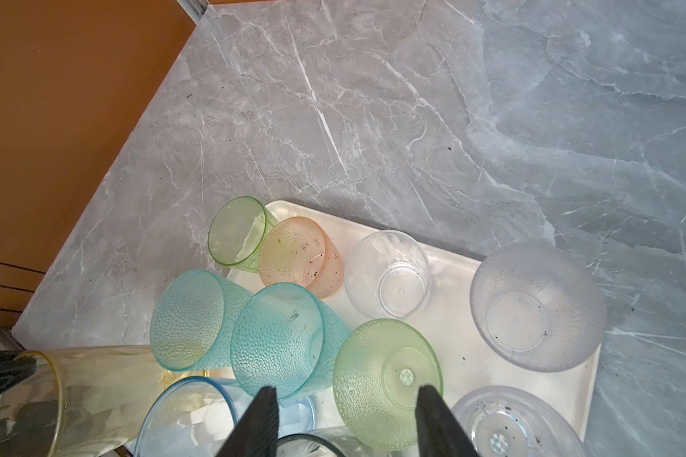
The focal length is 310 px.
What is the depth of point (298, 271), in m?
0.29
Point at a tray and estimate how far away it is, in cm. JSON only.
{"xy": [475, 368], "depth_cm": 28.5}
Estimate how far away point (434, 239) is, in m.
0.34
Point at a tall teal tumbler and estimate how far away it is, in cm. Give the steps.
Pixel: (289, 335)
Endpoints: (235, 325), (334, 360)
Span in pixels = √((334 − 235)² + (360 − 325)²) = 105 px
Real span ≈ 8.2 cm
Depth = focal length × real span ÷ span in pixels = 310 × 8.2 ÷ 105 = 24.2 cm
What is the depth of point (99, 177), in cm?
64.7
